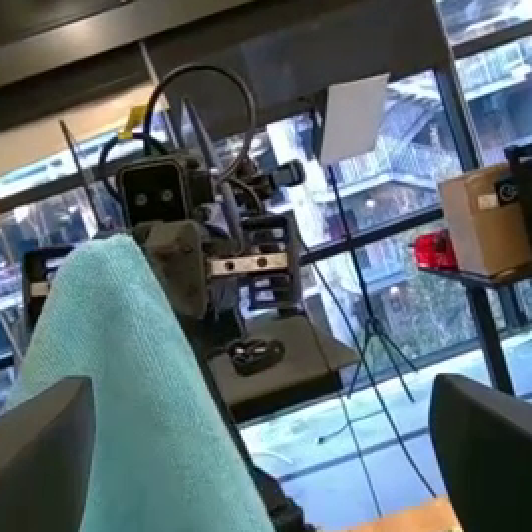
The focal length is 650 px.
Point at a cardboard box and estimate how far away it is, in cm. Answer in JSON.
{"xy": [483, 218], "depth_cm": 229.0}
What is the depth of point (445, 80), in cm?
346.2
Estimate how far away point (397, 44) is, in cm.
343.1
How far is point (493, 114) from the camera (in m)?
3.538
